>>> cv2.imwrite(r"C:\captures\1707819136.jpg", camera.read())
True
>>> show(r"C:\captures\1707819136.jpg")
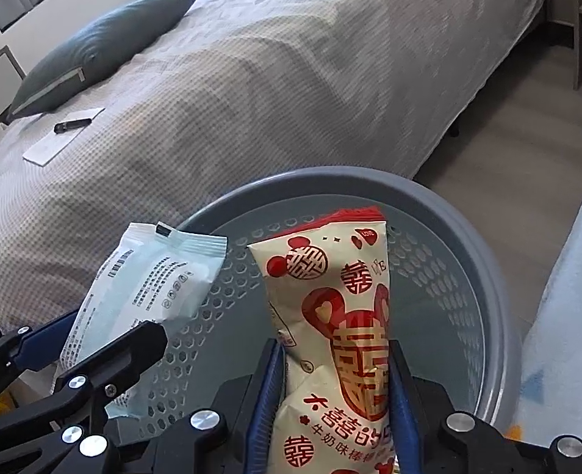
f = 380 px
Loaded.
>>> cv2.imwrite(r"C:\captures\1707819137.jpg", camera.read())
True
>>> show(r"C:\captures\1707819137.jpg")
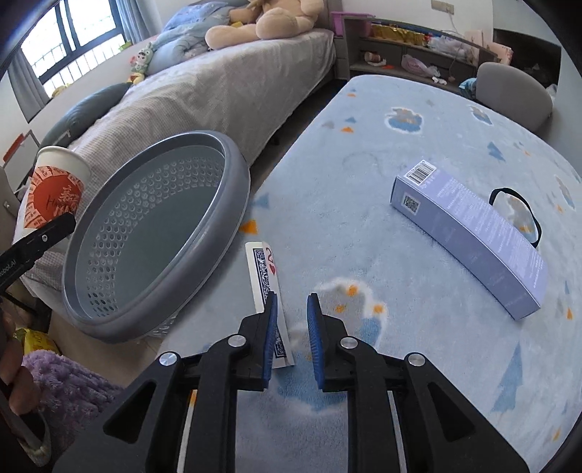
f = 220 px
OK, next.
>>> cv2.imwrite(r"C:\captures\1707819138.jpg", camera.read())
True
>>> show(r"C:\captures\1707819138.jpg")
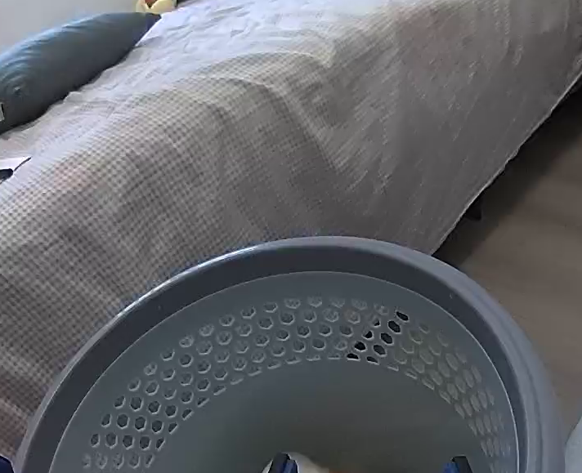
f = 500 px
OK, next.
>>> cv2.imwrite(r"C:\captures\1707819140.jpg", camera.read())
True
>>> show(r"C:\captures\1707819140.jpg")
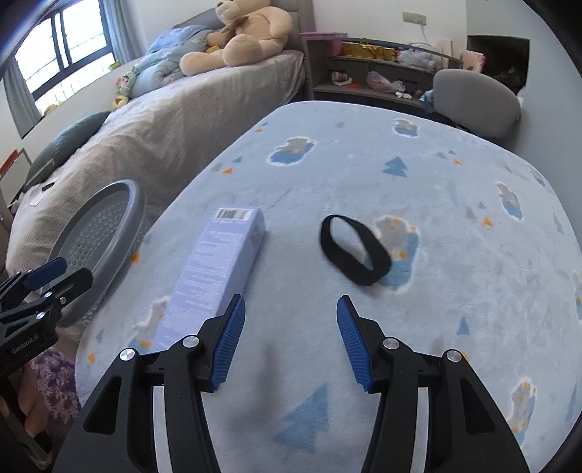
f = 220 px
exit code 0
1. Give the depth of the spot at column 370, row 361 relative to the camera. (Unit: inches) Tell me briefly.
Around 2.8in.
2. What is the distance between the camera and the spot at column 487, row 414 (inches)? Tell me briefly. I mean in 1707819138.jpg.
About 8.5in.
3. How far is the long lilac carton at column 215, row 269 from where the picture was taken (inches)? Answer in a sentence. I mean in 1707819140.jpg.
It's roughly 6.3in from the lens.
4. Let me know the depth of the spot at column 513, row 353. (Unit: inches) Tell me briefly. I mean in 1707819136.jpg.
Depth: 5.2in.
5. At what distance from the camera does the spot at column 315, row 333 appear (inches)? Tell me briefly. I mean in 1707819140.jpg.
About 6.1in.
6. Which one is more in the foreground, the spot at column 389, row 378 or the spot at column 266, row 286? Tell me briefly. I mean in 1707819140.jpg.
The spot at column 389, row 378.
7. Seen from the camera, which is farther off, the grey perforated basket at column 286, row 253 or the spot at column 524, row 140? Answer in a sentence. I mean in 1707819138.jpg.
The farther one is the spot at column 524, row 140.
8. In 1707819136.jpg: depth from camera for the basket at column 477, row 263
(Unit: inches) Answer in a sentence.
It's about 6.5in away.
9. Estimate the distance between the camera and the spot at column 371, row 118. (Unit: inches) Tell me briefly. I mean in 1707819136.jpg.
Close to 24.0in.
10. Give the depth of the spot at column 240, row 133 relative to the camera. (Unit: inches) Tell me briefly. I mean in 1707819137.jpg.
Roughly 26.7in.
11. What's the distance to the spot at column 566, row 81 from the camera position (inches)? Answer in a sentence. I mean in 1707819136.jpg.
The camera is 36.4in from the spot at column 566, row 81.
